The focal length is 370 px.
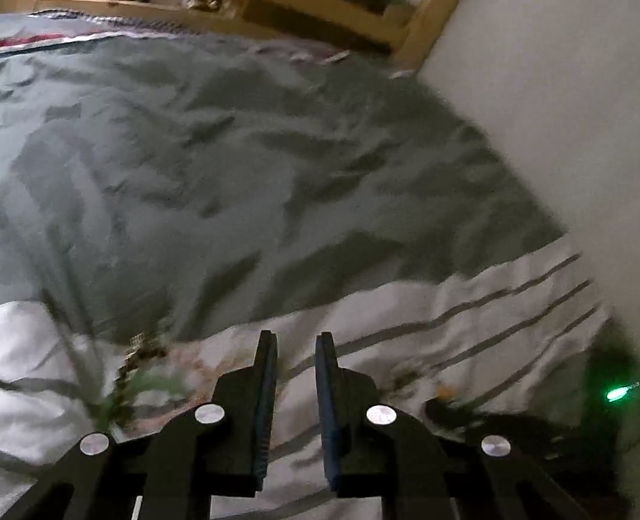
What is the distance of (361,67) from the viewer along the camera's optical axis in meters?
0.666

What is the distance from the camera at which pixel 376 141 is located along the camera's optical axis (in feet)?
1.885

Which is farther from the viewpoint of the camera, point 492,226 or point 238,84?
point 492,226

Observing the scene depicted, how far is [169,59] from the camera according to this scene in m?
0.450

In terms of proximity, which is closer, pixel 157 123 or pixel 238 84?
pixel 157 123

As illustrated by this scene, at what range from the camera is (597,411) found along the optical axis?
0.155m

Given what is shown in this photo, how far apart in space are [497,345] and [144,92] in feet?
1.787

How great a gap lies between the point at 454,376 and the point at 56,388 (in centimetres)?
32.8

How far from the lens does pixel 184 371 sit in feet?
0.746

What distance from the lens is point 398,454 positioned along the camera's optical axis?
6.7 centimetres

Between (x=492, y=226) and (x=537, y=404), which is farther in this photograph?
(x=492, y=226)

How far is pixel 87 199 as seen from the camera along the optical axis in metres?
0.240

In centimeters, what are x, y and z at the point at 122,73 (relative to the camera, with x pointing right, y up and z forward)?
(-26.7, 25.7, 40.7)

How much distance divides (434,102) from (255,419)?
0.785 m

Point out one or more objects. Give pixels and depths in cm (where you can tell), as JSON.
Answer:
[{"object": "white wall", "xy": [602, 130], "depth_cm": 62.2}, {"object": "green light", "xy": [620, 392]}, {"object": "duvet", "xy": [183, 172], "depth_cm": 34.9}]

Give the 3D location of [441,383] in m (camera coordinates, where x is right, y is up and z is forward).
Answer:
(0.114, -0.114, 0.319)

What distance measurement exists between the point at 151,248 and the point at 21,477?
197 mm

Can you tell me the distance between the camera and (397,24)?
3.083 ft
